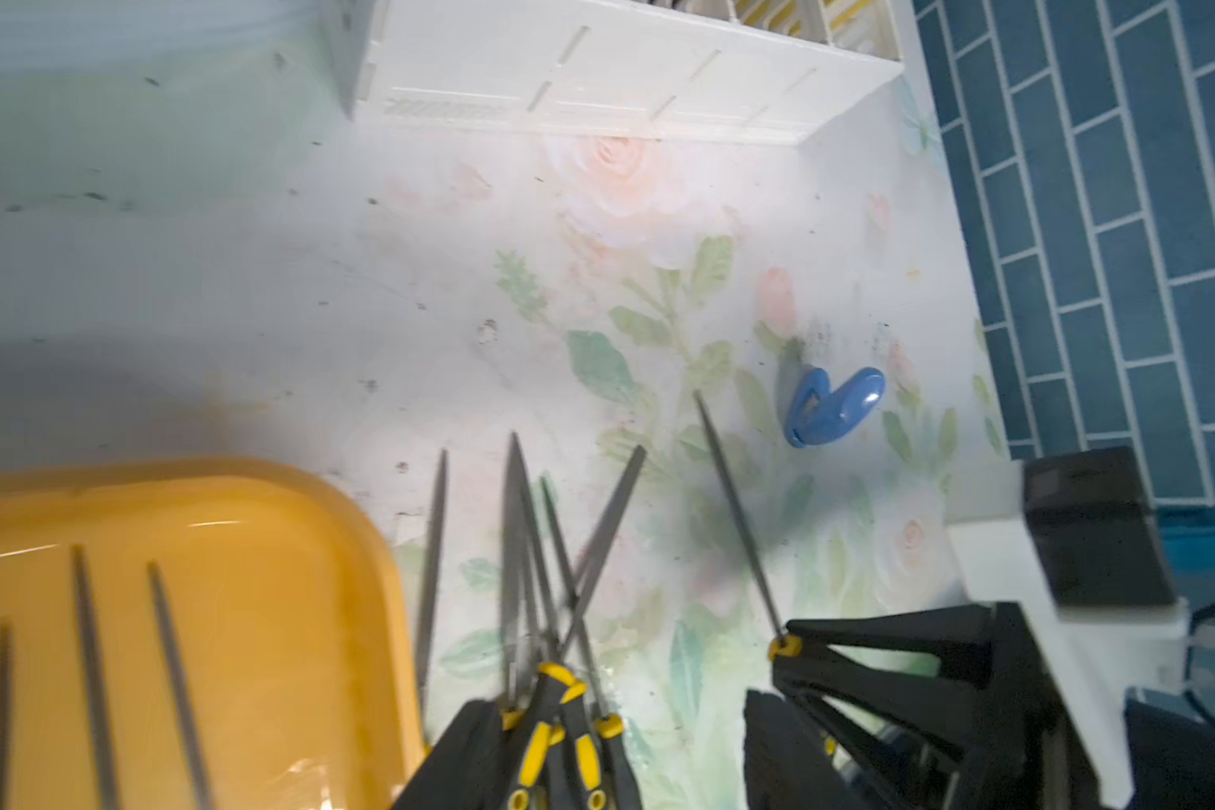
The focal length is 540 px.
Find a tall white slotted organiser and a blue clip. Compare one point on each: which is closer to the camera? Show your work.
Tall white slotted organiser: at (465, 46), depth ≈ 21.8 cm
Blue clip: at (828, 413), depth ≈ 36.2 cm
Depths: 21.8 < 36.2
Closer to the camera: tall white slotted organiser
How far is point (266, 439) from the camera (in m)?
0.21
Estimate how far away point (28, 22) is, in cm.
19.1
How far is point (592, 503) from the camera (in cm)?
29.0
